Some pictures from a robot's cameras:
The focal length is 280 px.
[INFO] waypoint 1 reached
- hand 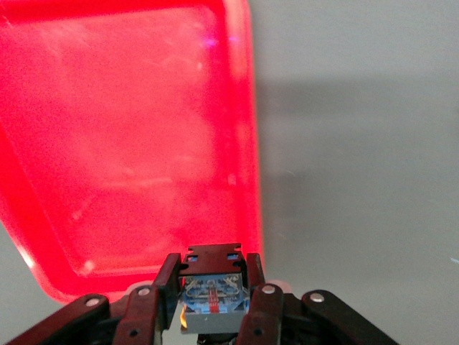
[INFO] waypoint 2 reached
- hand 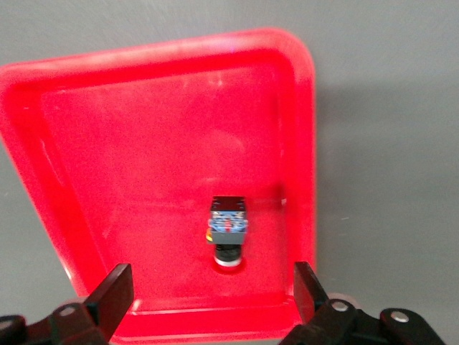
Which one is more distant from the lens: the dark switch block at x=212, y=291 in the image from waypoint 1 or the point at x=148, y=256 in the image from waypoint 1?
The point at x=148, y=256 in the image from waypoint 1
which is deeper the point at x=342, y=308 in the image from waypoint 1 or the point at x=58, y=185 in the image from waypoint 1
The point at x=58, y=185 in the image from waypoint 1
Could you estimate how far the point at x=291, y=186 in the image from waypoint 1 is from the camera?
30.5 centimeters
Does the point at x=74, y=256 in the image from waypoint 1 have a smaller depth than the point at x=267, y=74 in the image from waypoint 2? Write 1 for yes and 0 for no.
0
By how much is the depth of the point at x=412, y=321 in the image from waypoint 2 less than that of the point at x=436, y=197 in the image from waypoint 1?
22.4 centimeters
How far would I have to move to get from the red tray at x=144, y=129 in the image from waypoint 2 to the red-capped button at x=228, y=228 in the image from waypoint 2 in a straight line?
12.3 centimeters
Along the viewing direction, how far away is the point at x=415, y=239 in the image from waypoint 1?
34.5 centimeters
